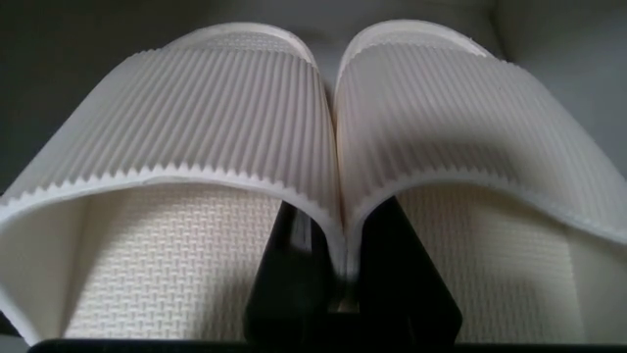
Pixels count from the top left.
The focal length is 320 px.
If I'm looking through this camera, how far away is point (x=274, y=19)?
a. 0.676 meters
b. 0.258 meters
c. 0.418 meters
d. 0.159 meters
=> b.
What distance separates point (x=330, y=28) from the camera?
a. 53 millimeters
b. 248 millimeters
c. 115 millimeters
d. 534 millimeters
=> b.
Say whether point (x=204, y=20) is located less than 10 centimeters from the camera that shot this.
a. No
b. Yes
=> a.
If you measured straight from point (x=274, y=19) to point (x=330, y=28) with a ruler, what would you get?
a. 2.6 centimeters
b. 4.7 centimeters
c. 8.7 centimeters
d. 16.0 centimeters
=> b.
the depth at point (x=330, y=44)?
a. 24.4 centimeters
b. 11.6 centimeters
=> a.
